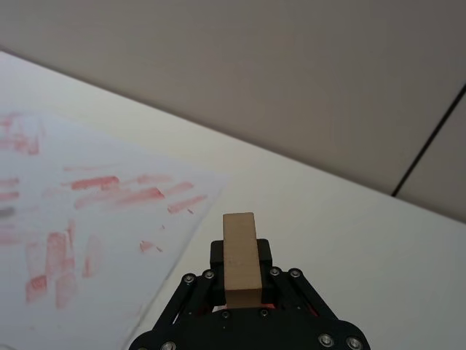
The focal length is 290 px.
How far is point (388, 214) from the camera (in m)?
0.326
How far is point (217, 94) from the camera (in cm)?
38.8
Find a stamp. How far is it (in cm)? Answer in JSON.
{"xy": [239, 241], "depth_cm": 15.1}
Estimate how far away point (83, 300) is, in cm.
21.3
